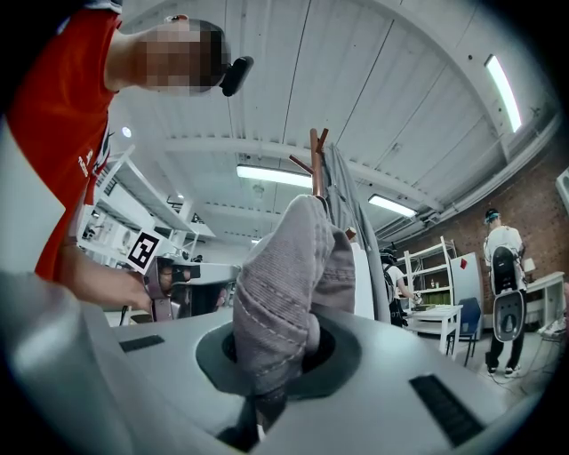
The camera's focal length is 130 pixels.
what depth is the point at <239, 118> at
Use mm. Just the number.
1445

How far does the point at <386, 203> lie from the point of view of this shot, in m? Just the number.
2.045

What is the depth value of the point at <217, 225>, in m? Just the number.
4.273

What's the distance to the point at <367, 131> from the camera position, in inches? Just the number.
54.3

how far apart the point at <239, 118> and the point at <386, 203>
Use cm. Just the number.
267.7

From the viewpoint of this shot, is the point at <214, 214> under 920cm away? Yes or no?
Yes

